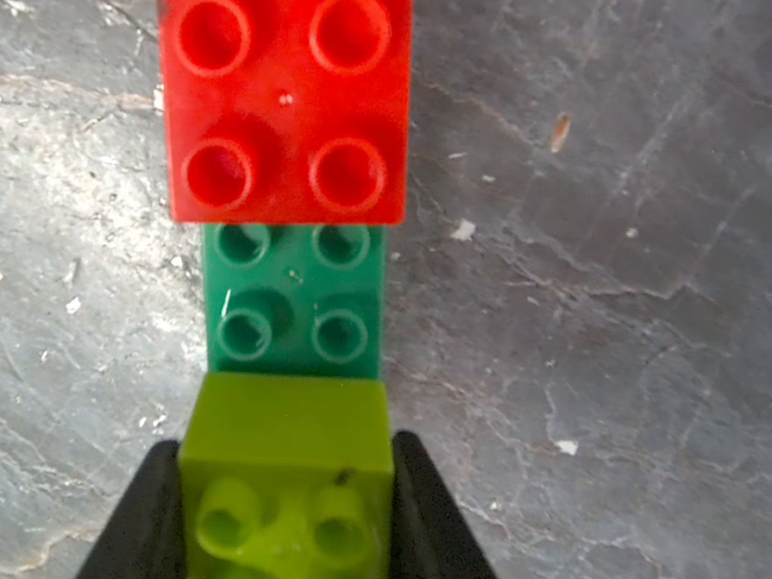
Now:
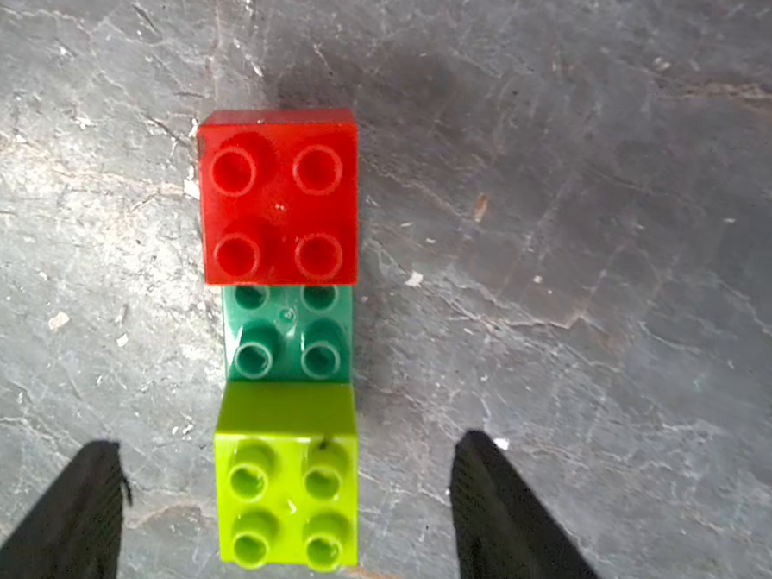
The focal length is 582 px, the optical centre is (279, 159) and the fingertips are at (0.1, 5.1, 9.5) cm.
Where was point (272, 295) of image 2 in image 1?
[272, 242]
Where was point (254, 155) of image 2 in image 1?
[247, 10]
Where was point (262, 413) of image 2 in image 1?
[255, 423]
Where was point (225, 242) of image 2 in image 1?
[200, 152]
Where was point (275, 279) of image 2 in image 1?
[277, 213]
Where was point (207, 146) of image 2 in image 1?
out of view
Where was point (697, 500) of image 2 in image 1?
out of view
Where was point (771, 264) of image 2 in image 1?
out of view
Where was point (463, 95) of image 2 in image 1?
out of view
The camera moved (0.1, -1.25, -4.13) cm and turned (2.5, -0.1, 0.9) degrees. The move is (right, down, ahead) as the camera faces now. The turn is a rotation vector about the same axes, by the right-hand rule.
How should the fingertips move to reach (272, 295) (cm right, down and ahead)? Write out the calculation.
Same point in image 1: (272, 242)
Lens distortion: small, but non-square pixels can throw off triangulation
Depth ≈ 13.9 cm
Right of the camera ≈ -0.2 cm
Down from the camera ≈ 3.0 cm
From the fingertips = (right, down, depth) - fingertips = (-0.2, 3.0, 13.9) - (0.1, 5.1, 9.5) = (-0.3, -2.1, 4.4) cm
Is that point where the fingertips would close? no
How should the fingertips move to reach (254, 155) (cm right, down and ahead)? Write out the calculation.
Same point in image 1: (247, 10)
Lens distortion: small
Corrected for the turn = (247, 10) rotated by (-2.5, 0.1, -0.9) degrees = (246, 37)
Shift in y = 37 - 155 = -118 px
Pixels from centre = 37 - 159 = -122 px
Depth = (focal length · move down - pixels from centre · move ahead) / shift = (582 · (-1.25) - (-122) · (-4.13)) / (-118) = (-727.5 - 503.86) / (-118) = -1231.36 / (-118) = 10.4 cm
Right of the camera = (x - centre x) · depth / focal length = (254 - 279) · 10.4 / 582 = -0.4 cm
Down from the camera = (y - centre y) · depth / focal length = (155 - 159) · 10.4 / 582 = -0.1 cm
From the fingertips = (right, down, depth) - fingertips = (-0.4, -0.1, 10.4) - (0.1, 5.1, 9.5) = (-0.5, -5.2, 0.9) cm
Is that point where the fingertips would close? no
